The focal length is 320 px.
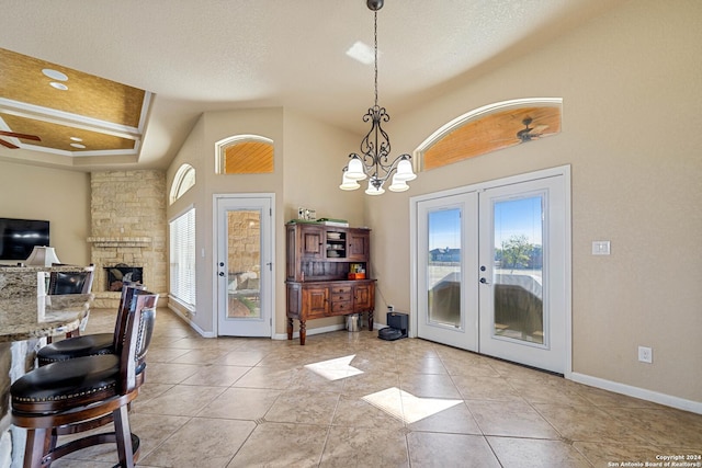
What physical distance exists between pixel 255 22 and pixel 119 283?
7.32 meters

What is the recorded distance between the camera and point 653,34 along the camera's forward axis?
2643mm

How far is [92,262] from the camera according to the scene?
7680 mm

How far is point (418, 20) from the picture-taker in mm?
2914

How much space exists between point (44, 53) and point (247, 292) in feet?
11.4

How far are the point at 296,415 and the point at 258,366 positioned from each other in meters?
1.22

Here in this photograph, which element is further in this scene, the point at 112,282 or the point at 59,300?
the point at 112,282

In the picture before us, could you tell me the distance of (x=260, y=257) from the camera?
468 centimetres

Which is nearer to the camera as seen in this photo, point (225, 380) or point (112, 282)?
point (225, 380)

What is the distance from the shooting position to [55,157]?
7.35 m

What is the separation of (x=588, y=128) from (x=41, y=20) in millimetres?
5096

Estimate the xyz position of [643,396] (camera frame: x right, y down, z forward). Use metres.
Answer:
(2.43, 1.35, 2.65)

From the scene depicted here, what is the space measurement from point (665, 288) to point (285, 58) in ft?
13.5

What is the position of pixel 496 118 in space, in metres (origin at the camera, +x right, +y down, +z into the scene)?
(1.76, -1.39, 3.86)

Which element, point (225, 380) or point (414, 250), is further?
point (414, 250)

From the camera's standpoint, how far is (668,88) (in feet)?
8.45

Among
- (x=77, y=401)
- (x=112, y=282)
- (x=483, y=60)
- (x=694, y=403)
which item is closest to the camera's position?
(x=77, y=401)

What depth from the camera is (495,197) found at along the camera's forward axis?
148 inches

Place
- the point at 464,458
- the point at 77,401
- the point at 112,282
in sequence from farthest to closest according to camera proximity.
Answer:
the point at 112,282 > the point at 464,458 > the point at 77,401

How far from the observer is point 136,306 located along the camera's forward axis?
1.58 metres

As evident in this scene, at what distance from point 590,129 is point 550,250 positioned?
47.3 inches

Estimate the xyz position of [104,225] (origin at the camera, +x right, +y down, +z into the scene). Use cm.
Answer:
(-604, -22, 783)

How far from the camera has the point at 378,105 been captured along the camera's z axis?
4.66 metres
